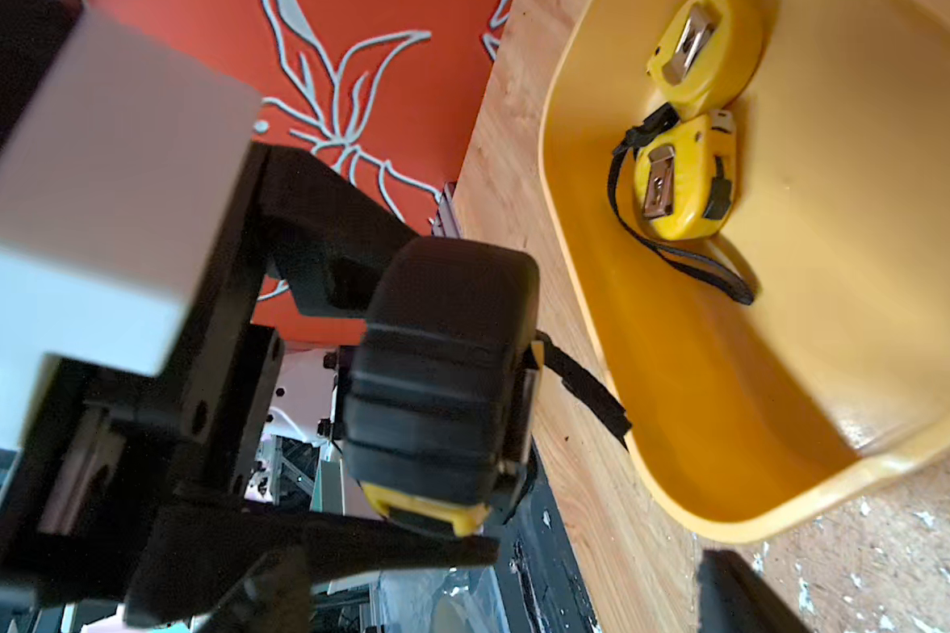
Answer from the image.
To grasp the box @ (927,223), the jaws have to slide right.
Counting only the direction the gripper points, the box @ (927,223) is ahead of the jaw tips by 0.113 metres.
